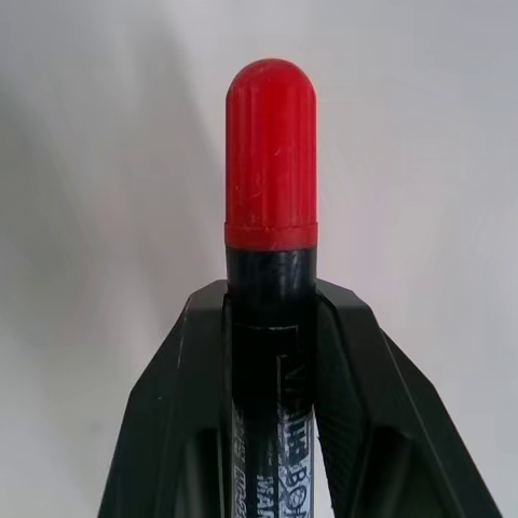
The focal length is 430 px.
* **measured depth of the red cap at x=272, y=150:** 74 mm.
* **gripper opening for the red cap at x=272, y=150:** 16 mm.
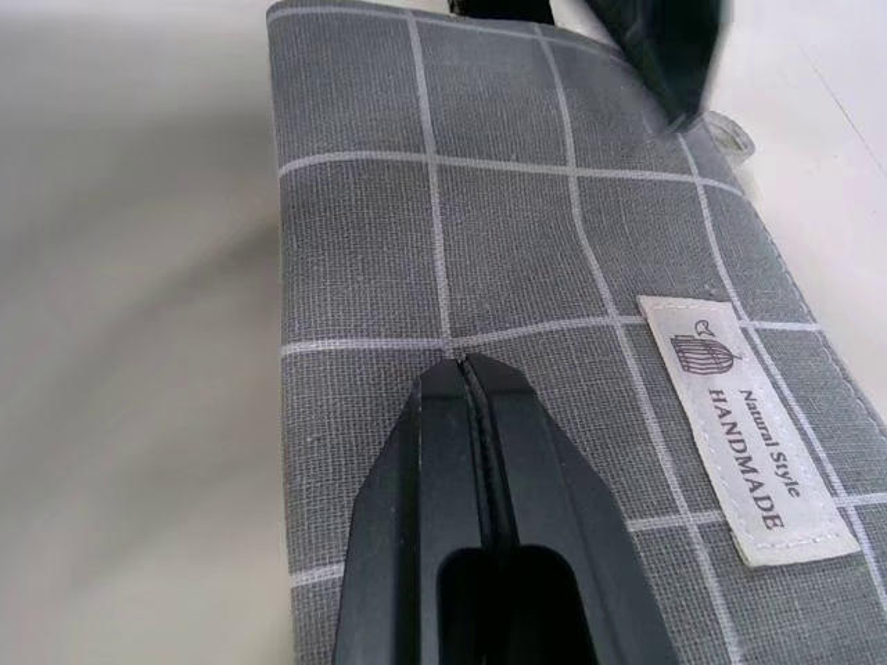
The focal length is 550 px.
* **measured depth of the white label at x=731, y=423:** 104 mm.
